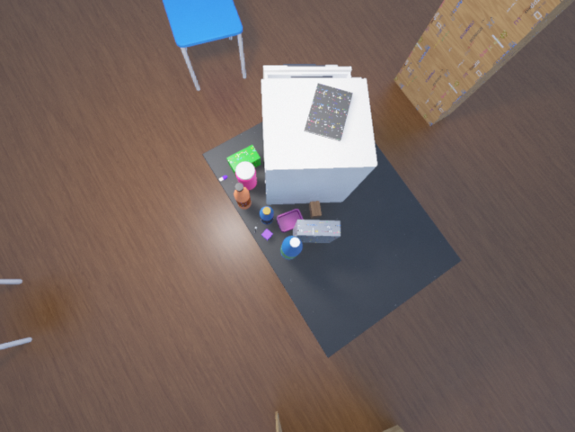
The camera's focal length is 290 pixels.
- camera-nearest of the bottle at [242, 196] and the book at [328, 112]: book
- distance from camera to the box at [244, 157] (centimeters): 126
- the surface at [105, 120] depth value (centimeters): 218
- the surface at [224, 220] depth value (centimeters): 207
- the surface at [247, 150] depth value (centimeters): 126
